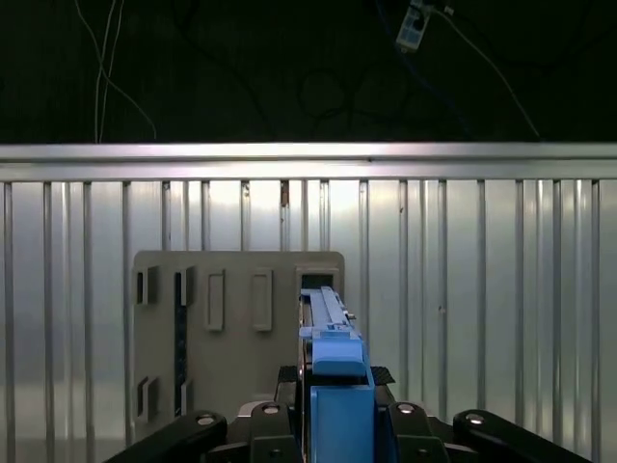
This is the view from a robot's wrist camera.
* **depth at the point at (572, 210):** 38.8 cm
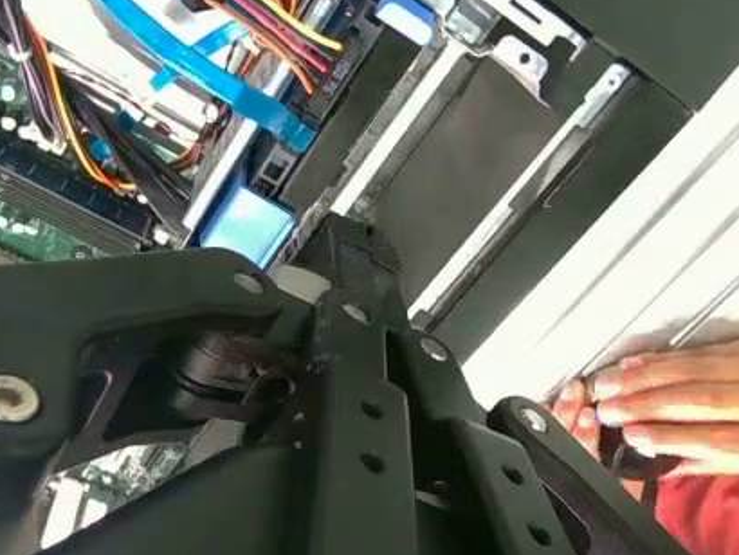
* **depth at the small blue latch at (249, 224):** 23.4 cm
